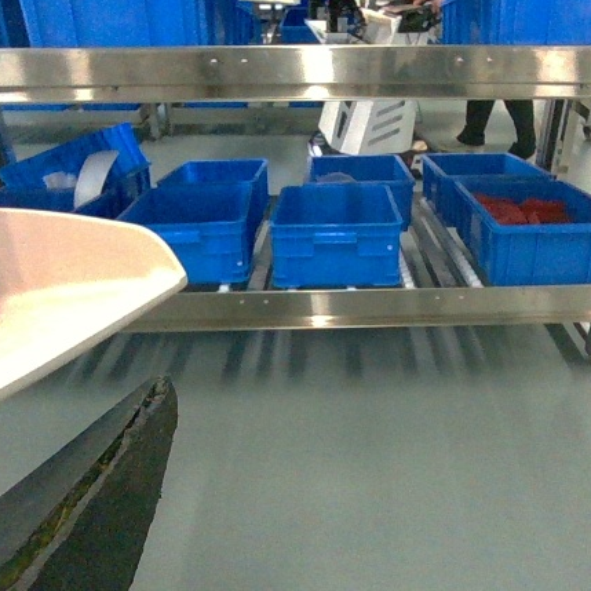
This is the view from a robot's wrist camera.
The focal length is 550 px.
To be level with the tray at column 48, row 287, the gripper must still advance 17.2 centimetres.
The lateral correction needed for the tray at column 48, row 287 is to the left.
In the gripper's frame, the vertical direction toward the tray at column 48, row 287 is down.
